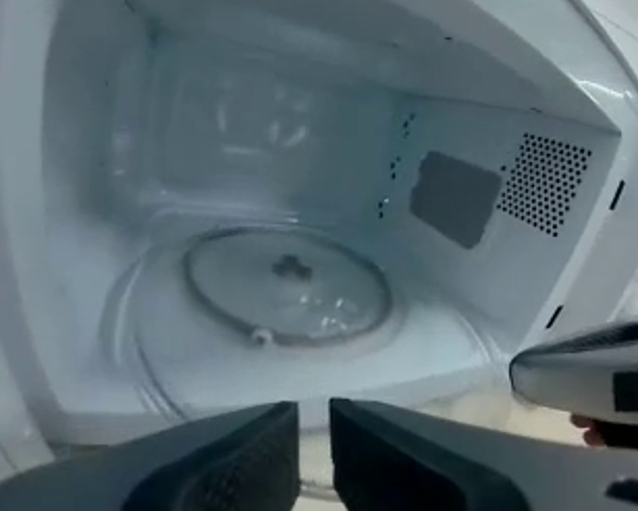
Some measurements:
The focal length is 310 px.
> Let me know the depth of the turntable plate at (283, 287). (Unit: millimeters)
236 mm
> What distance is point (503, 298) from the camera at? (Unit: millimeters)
226 mm
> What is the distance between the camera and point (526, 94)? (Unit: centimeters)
17.7 cm
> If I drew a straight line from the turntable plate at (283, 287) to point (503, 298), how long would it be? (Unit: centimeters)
17.2 cm
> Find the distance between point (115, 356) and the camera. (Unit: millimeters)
135 mm
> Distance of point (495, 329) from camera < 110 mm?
No
